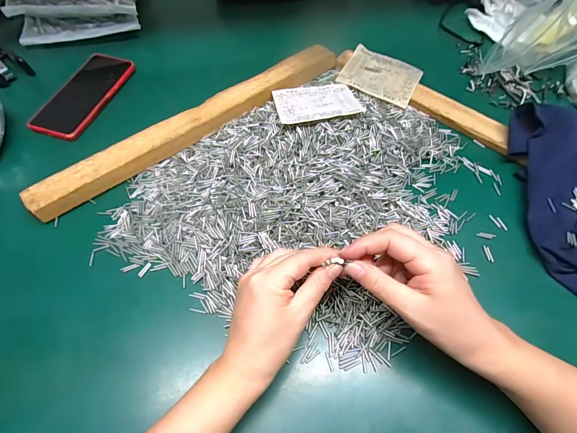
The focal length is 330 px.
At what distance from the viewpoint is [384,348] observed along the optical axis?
31.4 cm

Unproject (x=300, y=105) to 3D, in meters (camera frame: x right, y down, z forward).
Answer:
(0.016, -0.149, 0.446)

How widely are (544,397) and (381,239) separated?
6.25 inches

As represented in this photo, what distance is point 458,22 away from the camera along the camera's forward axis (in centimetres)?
56.9

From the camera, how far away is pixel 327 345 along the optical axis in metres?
0.32

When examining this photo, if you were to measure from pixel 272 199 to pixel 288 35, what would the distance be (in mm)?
413

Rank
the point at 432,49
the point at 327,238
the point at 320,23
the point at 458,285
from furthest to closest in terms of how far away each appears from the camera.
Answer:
1. the point at 320,23
2. the point at 432,49
3. the point at 327,238
4. the point at 458,285

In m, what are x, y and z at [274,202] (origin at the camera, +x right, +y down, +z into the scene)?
(-0.017, -0.016, 0.383)

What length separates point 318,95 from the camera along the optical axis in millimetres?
463

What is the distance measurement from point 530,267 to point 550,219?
63 mm

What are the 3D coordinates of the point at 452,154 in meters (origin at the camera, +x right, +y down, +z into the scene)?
(0.214, -0.082, 0.432)

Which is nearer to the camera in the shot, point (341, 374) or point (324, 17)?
point (341, 374)

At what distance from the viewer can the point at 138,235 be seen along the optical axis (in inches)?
14.81

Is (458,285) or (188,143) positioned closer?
(458,285)

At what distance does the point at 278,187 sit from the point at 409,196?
6.24 inches

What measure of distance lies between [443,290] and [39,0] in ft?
2.20

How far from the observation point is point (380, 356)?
0.31m

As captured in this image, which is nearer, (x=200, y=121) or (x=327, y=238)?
(x=327, y=238)

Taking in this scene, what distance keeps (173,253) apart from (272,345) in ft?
0.57

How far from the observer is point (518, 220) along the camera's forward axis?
37.8 cm

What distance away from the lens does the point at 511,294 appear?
344 millimetres

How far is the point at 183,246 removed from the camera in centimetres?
36.6

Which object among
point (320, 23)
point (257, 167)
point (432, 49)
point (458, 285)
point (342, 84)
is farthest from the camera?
point (320, 23)
